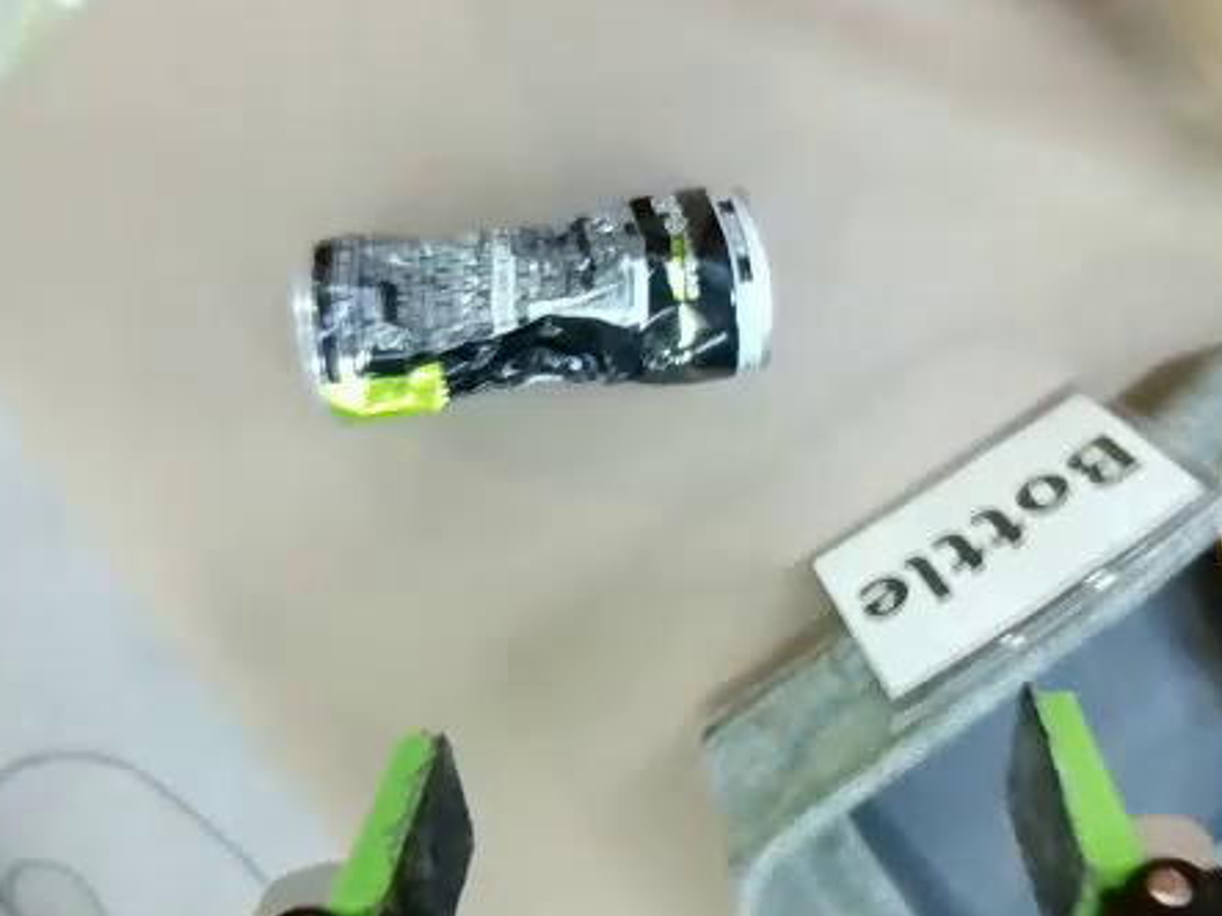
1. Could you tell me the width of the dark can? (in inches)
1.9 in
2. Camera-to-dark can range? (in inches)
10.8 in
3. What would a ruler say the dark can is, lengthwise? (in inches)
5.2 in
4. Length of the straight line joining the Bottle basket @ (812, 751) and the dark can @ (536, 299)? (in inches)
5.9 in
